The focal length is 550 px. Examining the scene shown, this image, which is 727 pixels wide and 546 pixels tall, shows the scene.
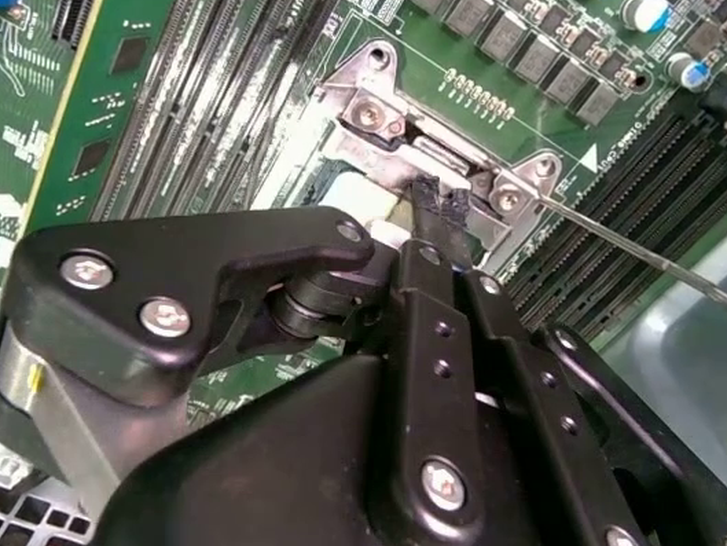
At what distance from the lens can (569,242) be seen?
16.1 centimetres

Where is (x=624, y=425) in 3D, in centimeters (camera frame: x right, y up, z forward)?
(4.9, -2.9, 10.0)

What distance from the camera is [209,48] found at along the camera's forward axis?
0.137 m

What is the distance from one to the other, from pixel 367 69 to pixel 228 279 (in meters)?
0.078

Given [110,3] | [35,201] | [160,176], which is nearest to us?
[110,3]

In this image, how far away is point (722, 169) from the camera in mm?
148

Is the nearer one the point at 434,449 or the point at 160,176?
the point at 434,449

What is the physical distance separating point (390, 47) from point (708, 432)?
13.3 centimetres

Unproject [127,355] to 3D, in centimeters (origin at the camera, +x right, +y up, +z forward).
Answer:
(-2.8, -1.0, 6.5)

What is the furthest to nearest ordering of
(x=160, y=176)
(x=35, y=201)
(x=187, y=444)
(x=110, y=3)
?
(x=160, y=176) > (x=35, y=201) > (x=110, y=3) > (x=187, y=444)

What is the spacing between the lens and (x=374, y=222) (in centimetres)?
13.7

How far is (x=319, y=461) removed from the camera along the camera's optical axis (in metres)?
0.066

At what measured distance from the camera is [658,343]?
17.4cm

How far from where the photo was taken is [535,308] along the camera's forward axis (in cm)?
17.8

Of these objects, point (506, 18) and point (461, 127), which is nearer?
point (506, 18)

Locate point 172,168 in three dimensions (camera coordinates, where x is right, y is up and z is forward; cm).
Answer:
(-5.4, 3.0, 15.5)

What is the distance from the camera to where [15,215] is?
6.68 inches

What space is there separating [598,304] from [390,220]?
3.04 inches

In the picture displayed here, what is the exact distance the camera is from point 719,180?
5.91 inches

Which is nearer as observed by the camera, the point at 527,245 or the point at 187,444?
the point at 187,444

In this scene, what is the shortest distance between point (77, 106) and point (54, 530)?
217mm

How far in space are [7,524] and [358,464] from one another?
252 millimetres

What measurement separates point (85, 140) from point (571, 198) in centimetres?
13.1
